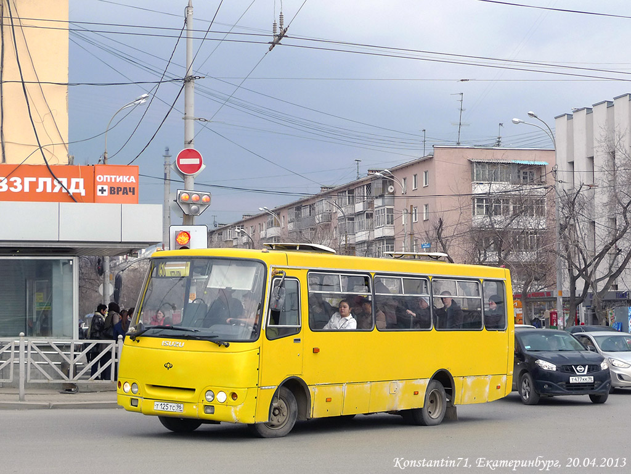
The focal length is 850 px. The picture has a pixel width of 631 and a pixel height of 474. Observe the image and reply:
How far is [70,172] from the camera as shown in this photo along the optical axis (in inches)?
794

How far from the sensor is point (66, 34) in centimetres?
2414

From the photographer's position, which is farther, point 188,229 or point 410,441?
point 188,229

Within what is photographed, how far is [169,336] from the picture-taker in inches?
423

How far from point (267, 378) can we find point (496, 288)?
6.05m

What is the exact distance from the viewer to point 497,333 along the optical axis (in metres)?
14.9

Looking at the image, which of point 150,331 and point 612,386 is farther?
point 612,386

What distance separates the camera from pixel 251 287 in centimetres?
1080

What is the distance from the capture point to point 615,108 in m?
52.4

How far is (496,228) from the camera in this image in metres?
45.3

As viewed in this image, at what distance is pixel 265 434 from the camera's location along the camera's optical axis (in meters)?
10.9

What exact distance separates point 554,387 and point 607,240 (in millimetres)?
26484

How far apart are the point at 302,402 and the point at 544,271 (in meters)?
36.4

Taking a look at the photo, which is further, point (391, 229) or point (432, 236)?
point (391, 229)

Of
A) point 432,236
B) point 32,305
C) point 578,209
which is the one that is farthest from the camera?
point 432,236

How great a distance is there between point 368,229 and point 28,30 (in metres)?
55.6

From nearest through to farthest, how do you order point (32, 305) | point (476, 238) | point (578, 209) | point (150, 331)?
1. point (150, 331)
2. point (32, 305)
3. point (578, 209)
4. point (476, 238)

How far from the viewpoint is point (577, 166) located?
55.7 m

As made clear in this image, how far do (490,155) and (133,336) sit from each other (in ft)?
206

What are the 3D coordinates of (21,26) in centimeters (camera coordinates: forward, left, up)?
(2372, 818, 585)

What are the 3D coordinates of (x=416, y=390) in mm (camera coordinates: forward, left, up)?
(13211, -1569, -2370)

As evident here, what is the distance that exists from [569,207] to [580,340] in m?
17.3

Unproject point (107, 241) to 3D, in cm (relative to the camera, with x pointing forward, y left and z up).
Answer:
(1894, 461, -10)
